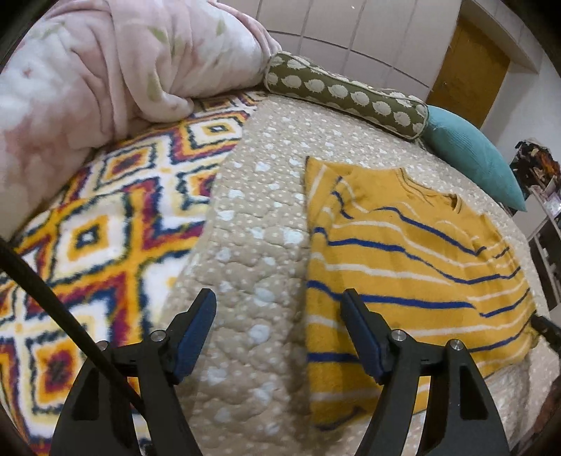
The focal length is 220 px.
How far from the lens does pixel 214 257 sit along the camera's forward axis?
156 millimetres

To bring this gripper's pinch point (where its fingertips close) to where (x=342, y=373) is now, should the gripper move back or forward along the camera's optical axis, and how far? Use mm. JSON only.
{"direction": "back", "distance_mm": 37}

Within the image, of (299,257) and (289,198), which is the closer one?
(299,257)

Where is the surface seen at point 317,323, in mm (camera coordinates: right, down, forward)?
(21, 48, 111)

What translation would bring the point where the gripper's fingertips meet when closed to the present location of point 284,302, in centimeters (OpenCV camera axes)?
(0.4, 1.2, 1.5)

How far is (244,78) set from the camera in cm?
38.5

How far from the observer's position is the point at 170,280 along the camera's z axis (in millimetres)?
142

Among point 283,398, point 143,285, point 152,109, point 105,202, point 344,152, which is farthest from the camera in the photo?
point 344,152

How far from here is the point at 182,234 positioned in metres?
0.166

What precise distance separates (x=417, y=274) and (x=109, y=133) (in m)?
0.399

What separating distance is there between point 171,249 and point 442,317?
217mm

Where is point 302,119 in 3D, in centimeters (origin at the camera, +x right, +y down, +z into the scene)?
(4.5, -22.1, 36.7)

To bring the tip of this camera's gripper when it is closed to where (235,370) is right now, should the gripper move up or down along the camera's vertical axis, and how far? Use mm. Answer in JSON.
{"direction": "down", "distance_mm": 46}

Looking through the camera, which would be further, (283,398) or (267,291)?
(267,291)

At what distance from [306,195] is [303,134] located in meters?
0.164

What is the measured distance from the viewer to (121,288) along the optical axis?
0.127 m

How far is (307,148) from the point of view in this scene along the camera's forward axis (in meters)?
0.293

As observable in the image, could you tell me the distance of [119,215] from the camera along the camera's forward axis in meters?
0.160

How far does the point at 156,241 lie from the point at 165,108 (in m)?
0.215

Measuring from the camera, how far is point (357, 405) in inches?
3.26

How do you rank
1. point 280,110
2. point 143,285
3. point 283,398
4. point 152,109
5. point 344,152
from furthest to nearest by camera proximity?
point 280,110 → point 344,152 → point 152,109 → point 143,285 → point 283,398

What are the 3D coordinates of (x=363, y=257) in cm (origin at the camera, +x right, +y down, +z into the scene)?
(6.0, 1.5, 14.6)

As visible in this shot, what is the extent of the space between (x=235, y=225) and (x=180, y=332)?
114mm

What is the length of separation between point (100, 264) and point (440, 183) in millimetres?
546

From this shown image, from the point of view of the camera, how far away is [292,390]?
10.9cm

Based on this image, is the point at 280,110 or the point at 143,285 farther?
the point at 280,110

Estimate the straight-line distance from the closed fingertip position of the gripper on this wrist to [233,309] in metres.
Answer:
0.033
